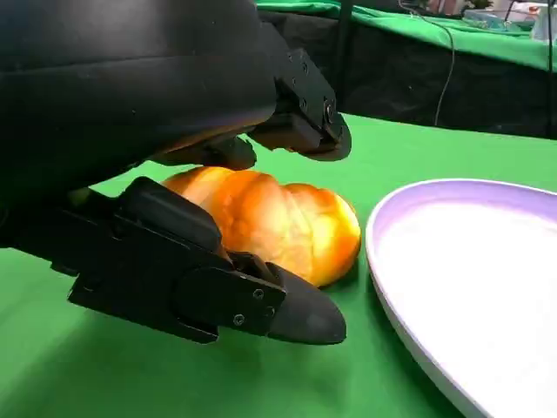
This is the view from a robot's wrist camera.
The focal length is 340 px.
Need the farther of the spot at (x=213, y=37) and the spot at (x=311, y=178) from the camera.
The spot at (x=311, y=178).
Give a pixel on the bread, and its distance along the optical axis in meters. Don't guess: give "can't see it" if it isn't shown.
(x=270, y=221), 0.134 metres
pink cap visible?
No.
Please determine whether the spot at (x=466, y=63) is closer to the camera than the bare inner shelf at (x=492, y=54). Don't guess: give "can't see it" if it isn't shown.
can't see it
